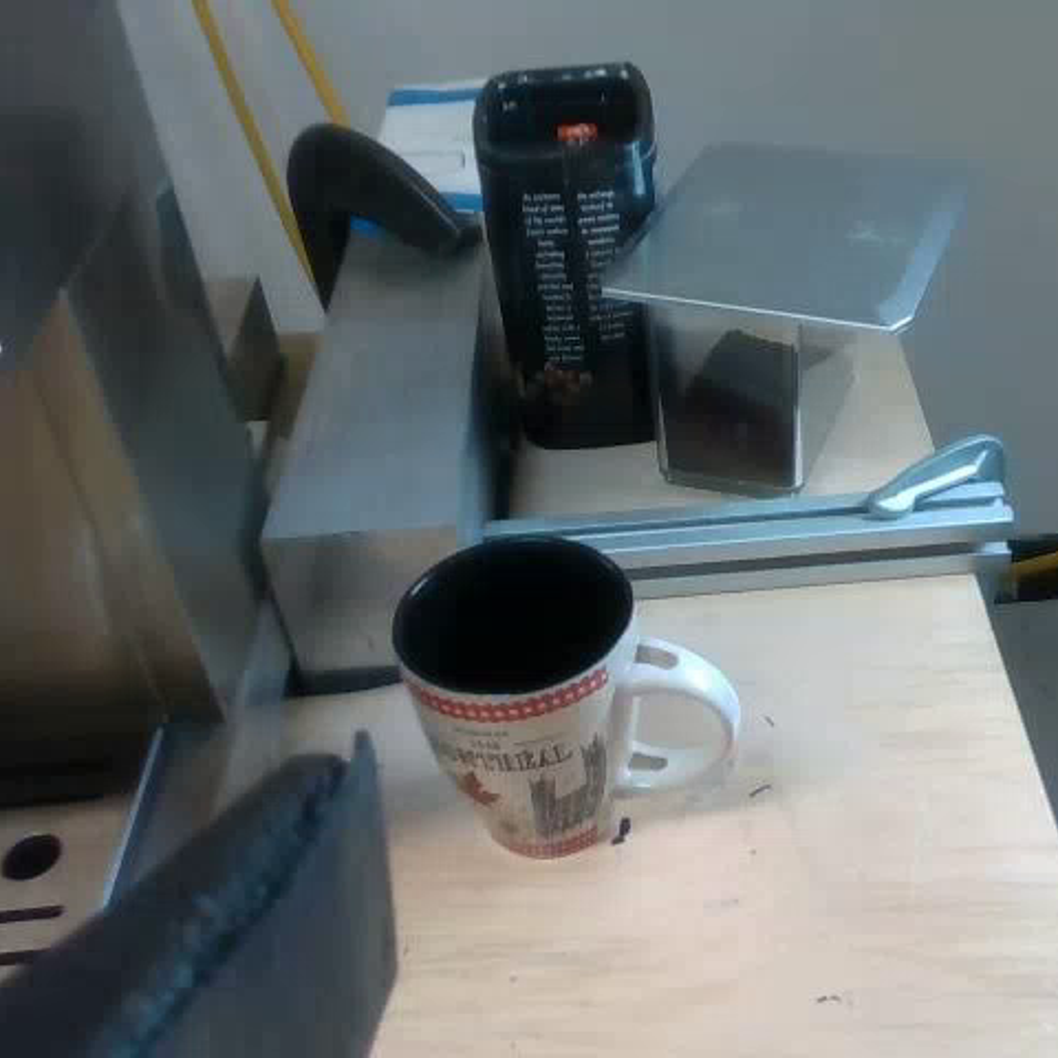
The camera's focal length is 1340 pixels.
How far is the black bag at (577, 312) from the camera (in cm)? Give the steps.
Actual size ≈ 18.6 cm
Opposite edges: (559, 69), (588, 445)
Size in pixels = √((588 − 559)² + (445 − 69)²) = 377 px
Depth = focal length × actual size ÷ size in pixels = 1340 × 18.6 ÷ 377 = 66.1 cm
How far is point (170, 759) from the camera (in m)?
0.48
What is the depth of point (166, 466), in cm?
46.4
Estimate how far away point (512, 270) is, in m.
0.65
